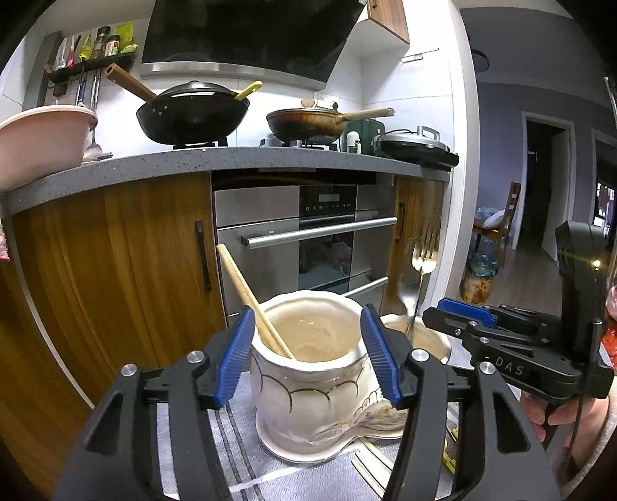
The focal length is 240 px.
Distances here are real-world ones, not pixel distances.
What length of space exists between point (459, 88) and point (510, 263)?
2.189m

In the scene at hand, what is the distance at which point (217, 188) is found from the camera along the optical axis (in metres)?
0.442

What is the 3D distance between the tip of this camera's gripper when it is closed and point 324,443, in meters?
0.128

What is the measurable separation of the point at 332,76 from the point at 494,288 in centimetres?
191.6

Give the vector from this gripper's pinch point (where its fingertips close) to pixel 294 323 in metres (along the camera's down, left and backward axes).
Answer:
(0.021, 0.009, -0.053)

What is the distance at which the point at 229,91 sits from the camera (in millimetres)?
526

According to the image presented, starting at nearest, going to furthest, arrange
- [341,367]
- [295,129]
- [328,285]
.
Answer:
[341,367], [328,285], [295,129]

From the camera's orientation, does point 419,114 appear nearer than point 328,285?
No

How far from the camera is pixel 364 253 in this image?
29.32 inches

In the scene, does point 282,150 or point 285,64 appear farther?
point 285,64

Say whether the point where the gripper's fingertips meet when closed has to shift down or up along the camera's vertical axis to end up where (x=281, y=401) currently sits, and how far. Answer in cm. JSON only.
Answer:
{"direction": "down", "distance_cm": 5.7}

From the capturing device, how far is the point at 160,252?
395 millimetres

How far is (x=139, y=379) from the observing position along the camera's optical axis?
0.061 meters

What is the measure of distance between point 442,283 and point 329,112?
3.154 ft

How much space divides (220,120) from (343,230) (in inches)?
18.01

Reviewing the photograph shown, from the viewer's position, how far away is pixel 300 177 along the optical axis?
1.818 ft

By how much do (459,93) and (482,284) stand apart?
44.48 inches

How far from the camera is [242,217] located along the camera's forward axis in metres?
0.479

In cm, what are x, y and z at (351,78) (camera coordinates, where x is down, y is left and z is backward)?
(-106.5, -28.0, -114.2)

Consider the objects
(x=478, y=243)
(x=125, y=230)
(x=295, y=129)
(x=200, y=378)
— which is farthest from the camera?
(x=478, y=243)

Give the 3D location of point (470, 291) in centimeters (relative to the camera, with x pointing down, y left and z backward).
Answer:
(25.2, -107.9, -127.7)

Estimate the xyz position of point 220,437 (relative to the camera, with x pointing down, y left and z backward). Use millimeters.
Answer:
(192, 89, -180)

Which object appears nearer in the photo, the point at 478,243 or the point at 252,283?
the point at 252,283

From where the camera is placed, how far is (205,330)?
497 mm

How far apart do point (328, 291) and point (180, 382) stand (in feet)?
2.128

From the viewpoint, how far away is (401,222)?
0.818 m

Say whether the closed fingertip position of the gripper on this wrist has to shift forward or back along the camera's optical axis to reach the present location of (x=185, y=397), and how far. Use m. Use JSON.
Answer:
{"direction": "back", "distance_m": 0.074}
